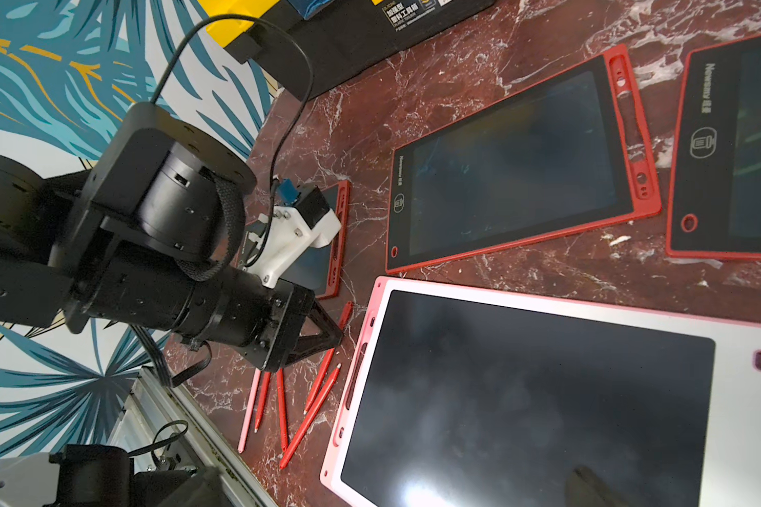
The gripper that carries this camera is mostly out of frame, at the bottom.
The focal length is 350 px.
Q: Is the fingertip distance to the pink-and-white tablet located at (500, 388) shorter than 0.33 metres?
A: Yep.
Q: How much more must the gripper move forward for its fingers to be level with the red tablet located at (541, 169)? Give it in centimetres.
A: ~23.1 centimetres.
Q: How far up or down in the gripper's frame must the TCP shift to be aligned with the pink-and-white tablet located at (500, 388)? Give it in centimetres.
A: Down: 8.5 centimetres.
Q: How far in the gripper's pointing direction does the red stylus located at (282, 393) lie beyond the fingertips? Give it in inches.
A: ~9.1 inches.
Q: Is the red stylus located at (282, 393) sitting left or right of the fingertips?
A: Left.
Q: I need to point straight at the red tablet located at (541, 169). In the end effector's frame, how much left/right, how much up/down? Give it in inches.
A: Right: 4.7 inches, up: 1.6 inches.
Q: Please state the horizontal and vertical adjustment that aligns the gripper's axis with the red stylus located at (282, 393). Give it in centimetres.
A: Left: 12.4 centimetres, down: 18.3 centimetres.
